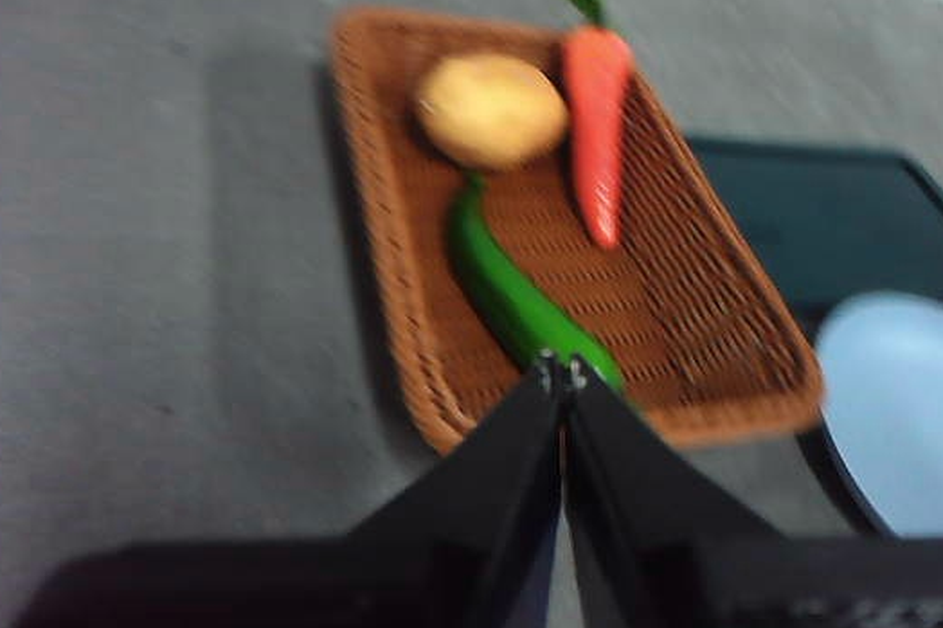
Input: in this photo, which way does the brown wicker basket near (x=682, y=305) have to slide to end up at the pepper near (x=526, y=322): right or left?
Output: Left.
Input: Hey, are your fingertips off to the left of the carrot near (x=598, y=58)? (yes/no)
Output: Yes.
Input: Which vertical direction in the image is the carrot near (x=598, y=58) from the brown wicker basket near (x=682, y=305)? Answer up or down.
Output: Up.
